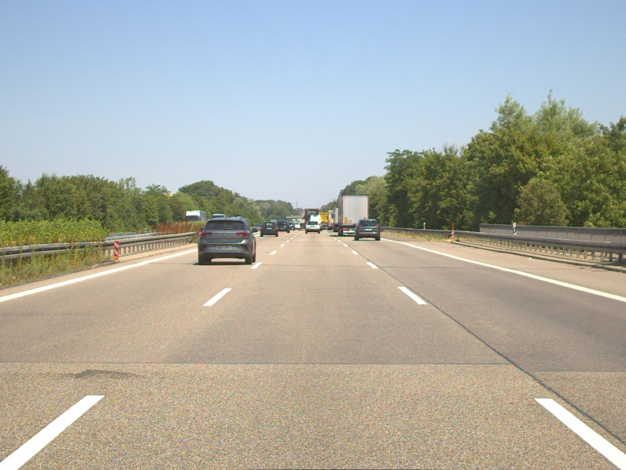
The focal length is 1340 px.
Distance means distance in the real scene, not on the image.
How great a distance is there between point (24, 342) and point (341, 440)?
324 inches

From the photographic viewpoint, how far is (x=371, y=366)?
1414cm

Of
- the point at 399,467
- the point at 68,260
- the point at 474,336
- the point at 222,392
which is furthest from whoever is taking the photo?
the point at 68,260

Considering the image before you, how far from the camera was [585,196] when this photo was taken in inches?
3073

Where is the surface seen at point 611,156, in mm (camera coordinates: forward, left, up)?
(76139, -17016, 4419)

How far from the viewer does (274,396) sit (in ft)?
38.1

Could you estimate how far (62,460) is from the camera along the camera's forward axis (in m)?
8.50

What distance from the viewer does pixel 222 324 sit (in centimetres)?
1956

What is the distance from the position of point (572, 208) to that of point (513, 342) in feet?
194

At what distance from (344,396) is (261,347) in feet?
14.5

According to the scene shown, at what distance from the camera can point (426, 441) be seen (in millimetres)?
9292

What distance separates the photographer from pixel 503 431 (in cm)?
973

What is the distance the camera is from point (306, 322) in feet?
64.9

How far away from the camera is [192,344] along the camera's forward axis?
16414 millimetres

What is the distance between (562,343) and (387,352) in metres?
2.52

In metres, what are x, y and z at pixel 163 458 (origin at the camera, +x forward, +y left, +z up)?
(8.65, 0.96, -1.43)

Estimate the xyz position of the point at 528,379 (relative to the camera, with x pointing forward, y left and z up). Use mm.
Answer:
(12927, -2086, -1385)

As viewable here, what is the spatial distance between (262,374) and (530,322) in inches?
299

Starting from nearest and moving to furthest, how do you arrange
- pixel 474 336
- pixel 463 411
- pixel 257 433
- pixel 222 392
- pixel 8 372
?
pixel 257 433 → pixel 463 411 → pixel 222 392 → pixel 8 372 → pixel 474 336

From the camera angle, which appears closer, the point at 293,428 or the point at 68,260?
the point at 293,428

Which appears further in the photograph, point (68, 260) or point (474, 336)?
point (68, 260)

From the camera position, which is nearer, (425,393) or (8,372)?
(425,393)

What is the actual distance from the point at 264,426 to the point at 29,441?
1745 mm
